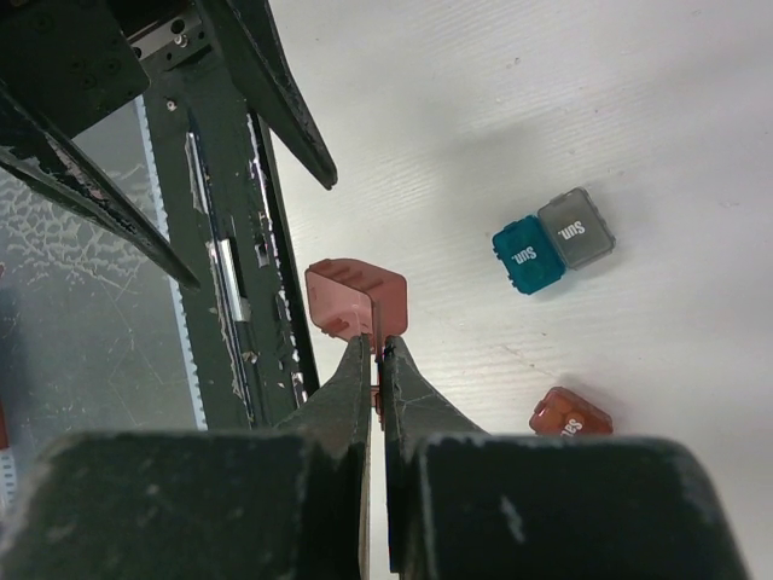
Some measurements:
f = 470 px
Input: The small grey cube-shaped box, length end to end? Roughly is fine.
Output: 0.04 metres.
